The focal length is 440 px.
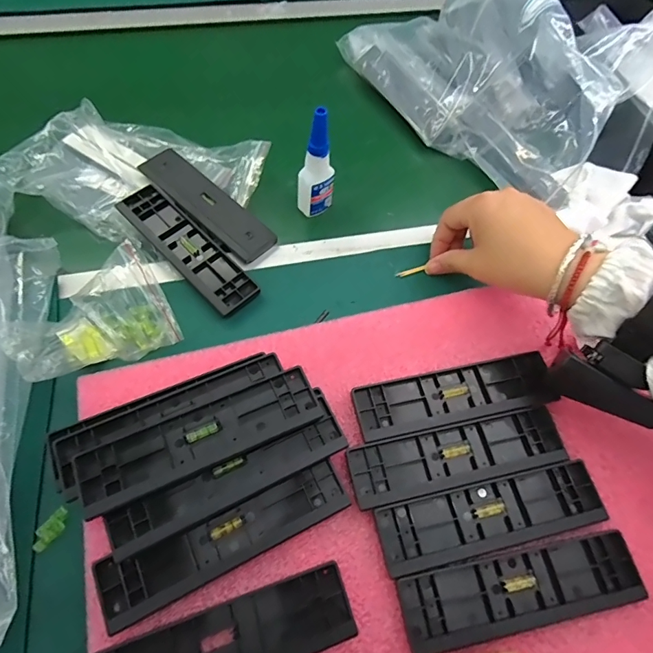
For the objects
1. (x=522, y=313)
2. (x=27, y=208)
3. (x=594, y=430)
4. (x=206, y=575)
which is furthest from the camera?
(x=27, y=208)

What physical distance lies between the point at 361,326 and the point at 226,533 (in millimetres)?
183

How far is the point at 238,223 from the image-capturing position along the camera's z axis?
0.42 metres

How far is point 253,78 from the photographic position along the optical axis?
62.9 centimetres

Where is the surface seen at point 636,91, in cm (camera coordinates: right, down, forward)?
(32.9, -25.0, 46.4)

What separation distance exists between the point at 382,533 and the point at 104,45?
678 mm

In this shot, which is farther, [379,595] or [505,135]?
[505,135]

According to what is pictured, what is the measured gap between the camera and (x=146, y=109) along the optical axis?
0.61 meters

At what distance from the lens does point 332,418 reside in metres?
0.32

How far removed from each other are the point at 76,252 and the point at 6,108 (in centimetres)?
23.7

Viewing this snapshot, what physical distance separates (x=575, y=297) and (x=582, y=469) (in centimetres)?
12.6

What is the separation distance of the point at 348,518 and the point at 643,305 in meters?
0.24

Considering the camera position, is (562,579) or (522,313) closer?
(562,579)

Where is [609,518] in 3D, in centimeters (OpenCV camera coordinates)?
(20.2, 13.8, 31.4)

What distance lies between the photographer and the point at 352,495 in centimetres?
30.0

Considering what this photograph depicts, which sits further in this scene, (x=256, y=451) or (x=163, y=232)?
(x=163, y=232)

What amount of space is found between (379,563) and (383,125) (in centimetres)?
47.8

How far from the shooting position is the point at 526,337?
36.9cm

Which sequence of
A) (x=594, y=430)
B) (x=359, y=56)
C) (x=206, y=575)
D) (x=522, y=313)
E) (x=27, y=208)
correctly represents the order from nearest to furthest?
1. (x=206, y=575)
2. (x=594, y=430)
3. (x=522, y=313)
4. (x=27, y=208)
5. (x=359, y=56)

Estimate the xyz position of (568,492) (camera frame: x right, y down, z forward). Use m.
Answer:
(0.173, 0.119, 0.313)

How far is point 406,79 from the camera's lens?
0.53m

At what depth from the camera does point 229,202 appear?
1.413 feet

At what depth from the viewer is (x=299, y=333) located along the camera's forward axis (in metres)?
0.36
